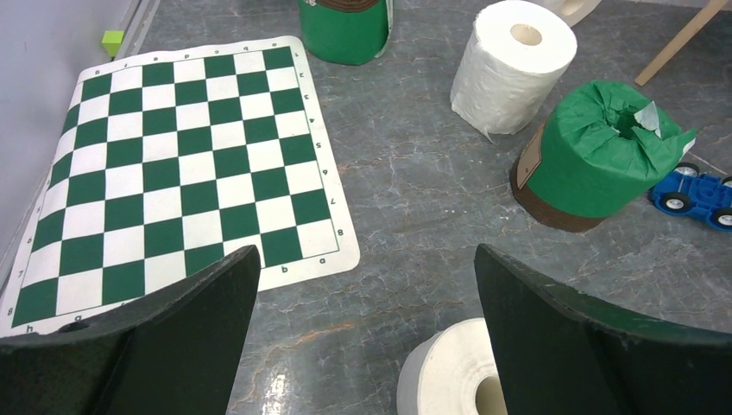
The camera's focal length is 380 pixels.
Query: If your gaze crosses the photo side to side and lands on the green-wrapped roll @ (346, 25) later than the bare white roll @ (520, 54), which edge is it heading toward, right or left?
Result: left
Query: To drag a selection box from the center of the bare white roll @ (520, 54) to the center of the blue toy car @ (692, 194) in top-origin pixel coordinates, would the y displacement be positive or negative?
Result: positive
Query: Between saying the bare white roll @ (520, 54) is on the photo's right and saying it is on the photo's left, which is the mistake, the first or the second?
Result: the second
